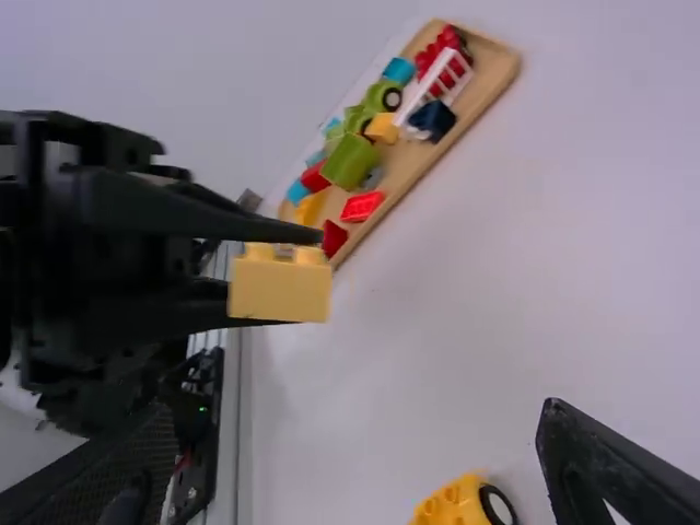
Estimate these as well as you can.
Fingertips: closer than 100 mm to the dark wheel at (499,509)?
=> nope
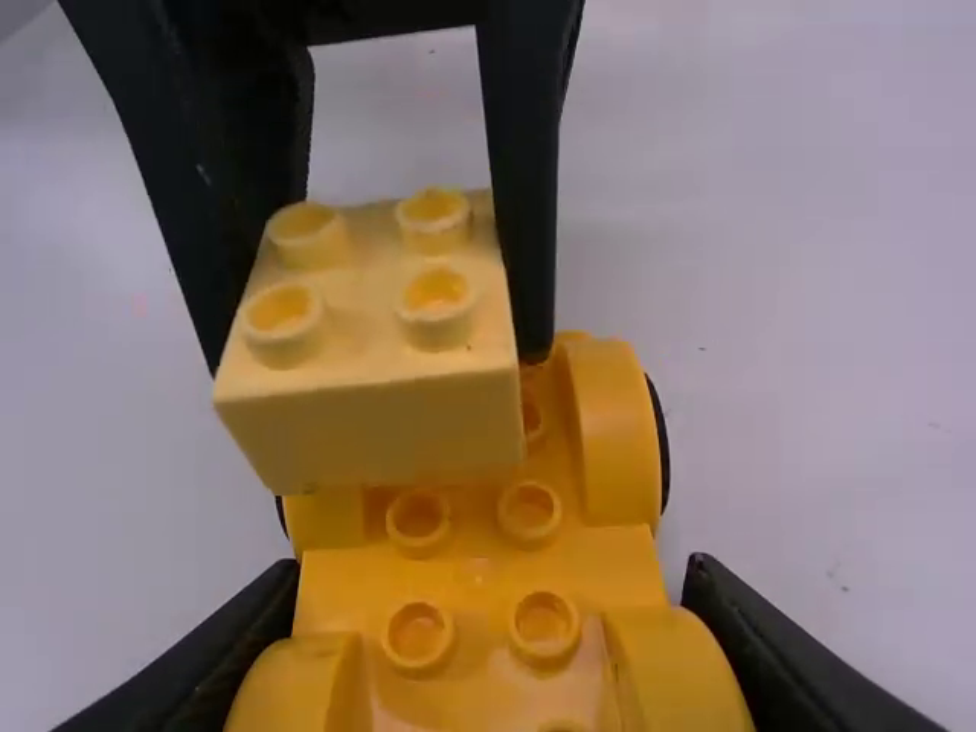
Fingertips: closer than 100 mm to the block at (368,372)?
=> yep
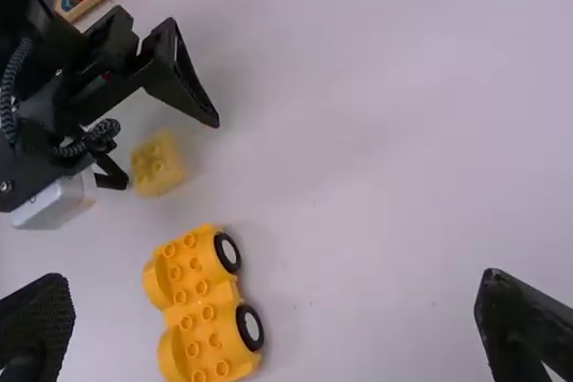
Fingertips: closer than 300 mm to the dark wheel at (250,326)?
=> yep
